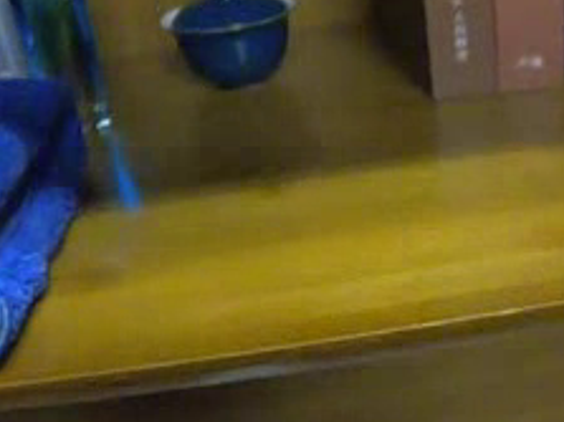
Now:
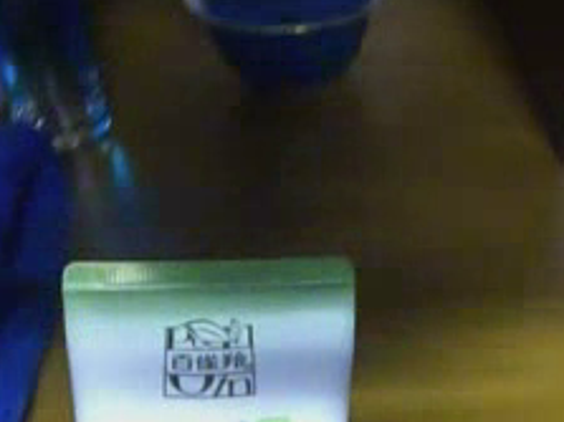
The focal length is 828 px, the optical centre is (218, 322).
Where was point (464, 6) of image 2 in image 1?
[366, 44]
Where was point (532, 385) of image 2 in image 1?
[417, 191]
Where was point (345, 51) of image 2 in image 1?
[274, 53]
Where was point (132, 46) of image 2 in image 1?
[132, 90]
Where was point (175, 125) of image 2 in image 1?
[158, 112]
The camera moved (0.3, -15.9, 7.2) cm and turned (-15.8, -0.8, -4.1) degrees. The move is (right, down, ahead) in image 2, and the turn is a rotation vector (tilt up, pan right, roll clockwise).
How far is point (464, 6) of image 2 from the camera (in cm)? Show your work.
In image 1: (366, 44)
Lens distortion: too large to triangulate
Estimated depth ≈ 34.4 cm
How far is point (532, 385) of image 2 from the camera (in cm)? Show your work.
In image 1: (417, 191)
Lens distortion: too large to triangulate
Estimated depth ≈ 21.9 cm
